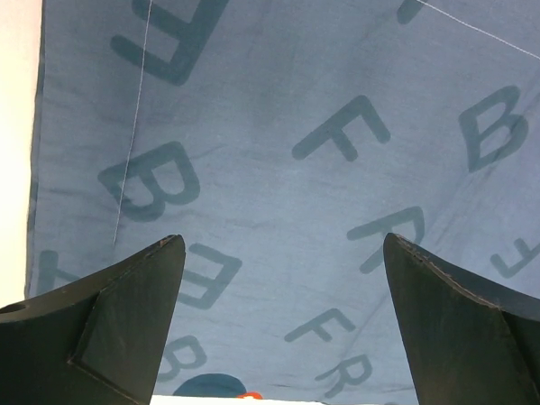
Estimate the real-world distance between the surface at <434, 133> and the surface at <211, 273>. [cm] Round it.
roughly 19 cm

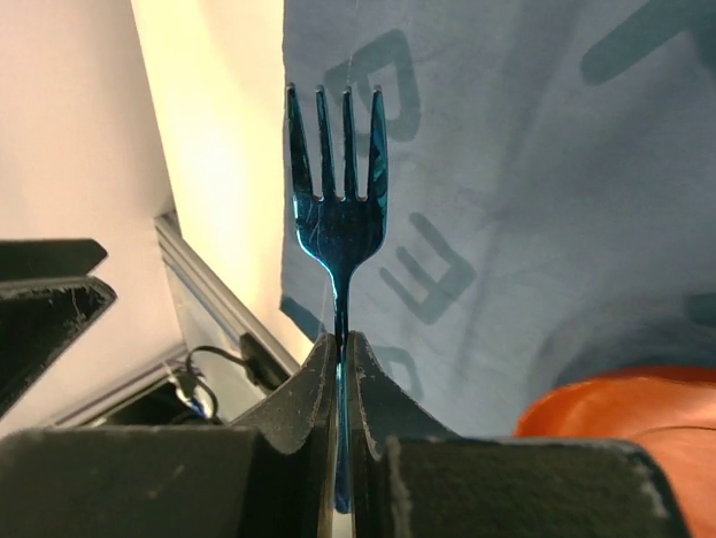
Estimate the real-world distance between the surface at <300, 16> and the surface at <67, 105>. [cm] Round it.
roughly 34 cm

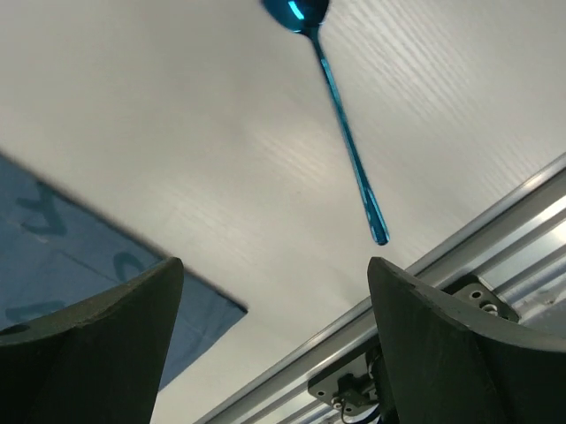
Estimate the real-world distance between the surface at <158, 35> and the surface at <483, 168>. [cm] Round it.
roughly 22 cm

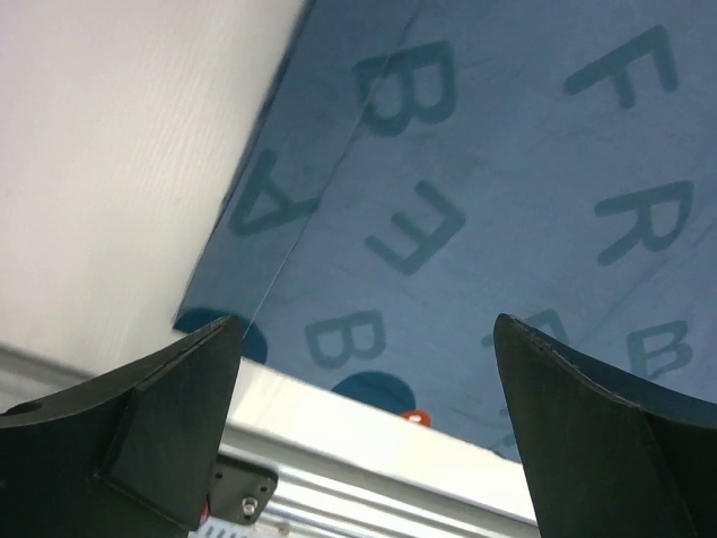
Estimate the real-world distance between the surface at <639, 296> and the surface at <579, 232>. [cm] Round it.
roughly 7 cm

